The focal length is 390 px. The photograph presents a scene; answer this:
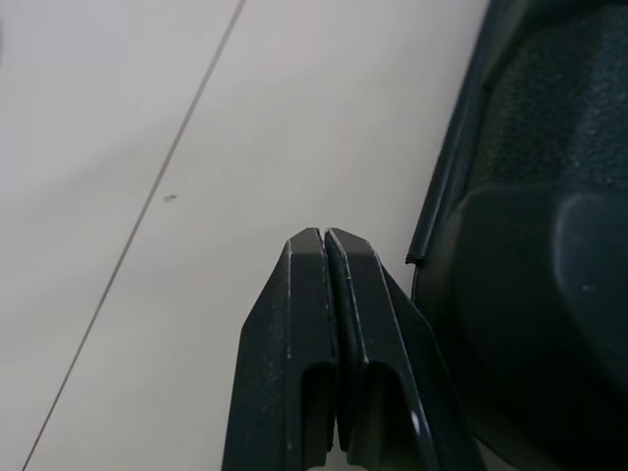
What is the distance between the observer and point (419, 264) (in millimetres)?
84

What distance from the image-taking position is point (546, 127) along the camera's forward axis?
6.2 cm

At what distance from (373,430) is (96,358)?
11.3 centimetres

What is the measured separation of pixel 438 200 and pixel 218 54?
0.439 feet

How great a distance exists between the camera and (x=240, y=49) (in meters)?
0.169

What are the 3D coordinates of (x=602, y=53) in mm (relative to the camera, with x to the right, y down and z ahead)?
(46, -29, 60)

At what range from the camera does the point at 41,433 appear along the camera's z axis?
0.129 m

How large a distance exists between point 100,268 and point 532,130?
5.84 inches

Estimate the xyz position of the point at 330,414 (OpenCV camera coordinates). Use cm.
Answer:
(0.3, 2.9, 6.2)

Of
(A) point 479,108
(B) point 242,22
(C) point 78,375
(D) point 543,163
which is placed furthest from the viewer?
(B) point 242,22

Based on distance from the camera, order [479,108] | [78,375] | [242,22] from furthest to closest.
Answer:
[242,22], [78,375], [479,108]

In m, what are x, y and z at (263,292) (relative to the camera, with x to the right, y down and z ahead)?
(-0.009, 0.010, 0.070)

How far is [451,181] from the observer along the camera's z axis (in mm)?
85

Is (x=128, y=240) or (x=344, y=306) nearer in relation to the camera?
(x=344, y=306)

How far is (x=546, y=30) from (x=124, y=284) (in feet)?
0.475

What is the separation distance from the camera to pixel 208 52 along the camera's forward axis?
0.572 ft

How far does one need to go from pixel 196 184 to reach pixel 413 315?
109 mm

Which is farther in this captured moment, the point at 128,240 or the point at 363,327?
the point at 128,240

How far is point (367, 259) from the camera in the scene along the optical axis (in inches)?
2.84

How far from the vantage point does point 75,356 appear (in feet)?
0.447

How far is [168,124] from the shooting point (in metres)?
0.166

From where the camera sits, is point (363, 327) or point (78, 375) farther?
point (78, 375)

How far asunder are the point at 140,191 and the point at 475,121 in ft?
0.420
